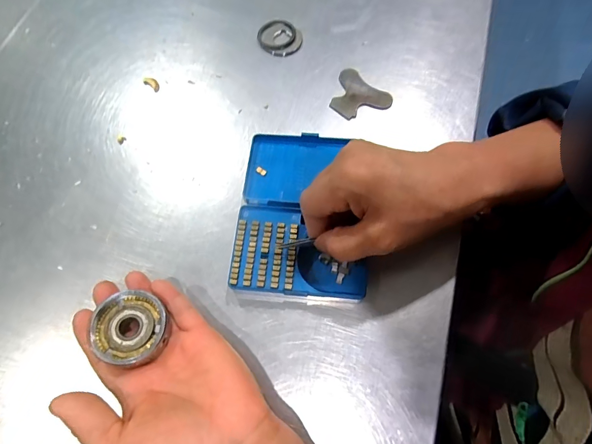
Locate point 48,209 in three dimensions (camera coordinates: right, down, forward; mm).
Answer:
(-221, -12, 333)

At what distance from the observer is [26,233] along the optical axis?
324mm

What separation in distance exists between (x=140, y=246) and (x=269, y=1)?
0.994 ft

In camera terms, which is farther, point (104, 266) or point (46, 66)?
point (46, 66)

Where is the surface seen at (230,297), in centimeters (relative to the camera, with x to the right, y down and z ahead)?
(-5.2, 6.0, 29.7)

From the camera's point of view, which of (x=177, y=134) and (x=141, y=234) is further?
(x=177, y=134)

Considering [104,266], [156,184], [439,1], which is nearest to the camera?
[104,266]

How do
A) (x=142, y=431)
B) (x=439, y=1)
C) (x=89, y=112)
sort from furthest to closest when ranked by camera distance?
(x=439, y=1), (x=89, y=112), (x=142, y=431)

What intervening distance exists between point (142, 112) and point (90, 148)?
0.199ft

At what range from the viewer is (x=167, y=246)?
0.314 meters

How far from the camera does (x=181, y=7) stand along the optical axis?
0.423 m

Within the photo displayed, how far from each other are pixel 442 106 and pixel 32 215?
1.308ft

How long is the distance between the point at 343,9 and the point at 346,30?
0.030m

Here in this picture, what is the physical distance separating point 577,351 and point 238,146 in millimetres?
292

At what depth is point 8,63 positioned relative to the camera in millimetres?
399

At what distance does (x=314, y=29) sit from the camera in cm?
41.0

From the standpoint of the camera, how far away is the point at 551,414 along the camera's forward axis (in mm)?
222

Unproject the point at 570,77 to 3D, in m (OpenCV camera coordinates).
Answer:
(1.186, -0.622, 1.610)

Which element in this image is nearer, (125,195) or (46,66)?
(125,195)

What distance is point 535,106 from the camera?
0.305 meters

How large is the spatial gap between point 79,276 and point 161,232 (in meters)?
0.072

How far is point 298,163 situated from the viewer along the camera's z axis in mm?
336

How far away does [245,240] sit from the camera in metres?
0.291
